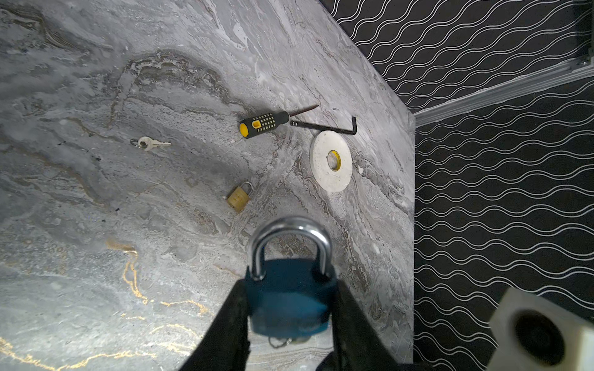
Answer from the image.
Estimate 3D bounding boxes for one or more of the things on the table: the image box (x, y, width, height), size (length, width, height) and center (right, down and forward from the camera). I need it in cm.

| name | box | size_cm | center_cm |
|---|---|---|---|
| black yellow screwdriver | [239, 105, 80, 33] | [12.9, 2.4, 2.8] | [-3.6, -9.8, 33.0] |

